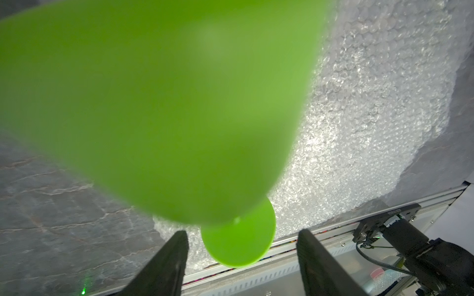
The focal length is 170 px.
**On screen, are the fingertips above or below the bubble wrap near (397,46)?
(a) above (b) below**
(b)

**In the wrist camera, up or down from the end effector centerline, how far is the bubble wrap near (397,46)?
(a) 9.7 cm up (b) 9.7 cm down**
(a)

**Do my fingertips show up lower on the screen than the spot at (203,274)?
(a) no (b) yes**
(a)

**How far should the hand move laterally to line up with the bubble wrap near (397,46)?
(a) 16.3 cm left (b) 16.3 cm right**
(b)

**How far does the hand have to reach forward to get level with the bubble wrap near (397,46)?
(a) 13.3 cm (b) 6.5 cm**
(a)

